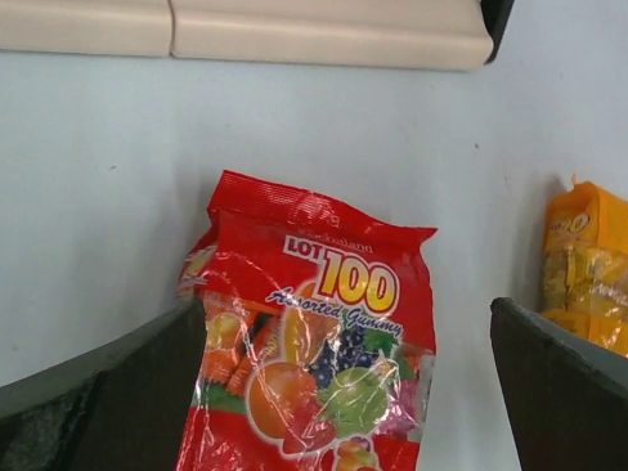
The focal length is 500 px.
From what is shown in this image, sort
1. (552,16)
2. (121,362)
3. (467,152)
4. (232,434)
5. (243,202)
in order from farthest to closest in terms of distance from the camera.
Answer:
(552,16), (467,152), (243,202), (232,434), (121,362)

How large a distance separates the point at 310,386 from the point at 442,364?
0.447 ft

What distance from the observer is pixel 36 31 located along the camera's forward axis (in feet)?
0.855

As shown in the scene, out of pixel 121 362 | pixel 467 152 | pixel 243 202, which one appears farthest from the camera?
pixel 467 152

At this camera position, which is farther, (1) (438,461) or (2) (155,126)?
(1) (438,461)

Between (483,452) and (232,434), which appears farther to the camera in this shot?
(483,452)

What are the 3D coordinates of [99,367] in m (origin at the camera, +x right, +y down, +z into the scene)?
(-0.041, 0.025, 0.098)

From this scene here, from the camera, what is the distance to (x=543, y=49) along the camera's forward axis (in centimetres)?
43.4

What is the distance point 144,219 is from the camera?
27.6 centimetres

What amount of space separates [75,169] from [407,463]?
0.737 ft

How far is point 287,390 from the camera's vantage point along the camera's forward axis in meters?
0.230

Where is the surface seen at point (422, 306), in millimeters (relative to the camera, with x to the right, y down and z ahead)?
(57, 38, 273)

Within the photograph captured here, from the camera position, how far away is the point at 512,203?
1.271ft

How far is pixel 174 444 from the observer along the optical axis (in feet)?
0.414

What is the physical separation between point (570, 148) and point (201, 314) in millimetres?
385

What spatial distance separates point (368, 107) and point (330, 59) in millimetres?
40

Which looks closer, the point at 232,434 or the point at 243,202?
the point at 232,434

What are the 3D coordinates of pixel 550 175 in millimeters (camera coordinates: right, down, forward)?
(192, -50, 409)

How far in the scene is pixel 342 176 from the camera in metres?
0.330

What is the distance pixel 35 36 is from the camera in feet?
0.862

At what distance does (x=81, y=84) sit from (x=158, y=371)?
21.2 cm

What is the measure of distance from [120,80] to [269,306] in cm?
15.3

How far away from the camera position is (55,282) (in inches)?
10.00
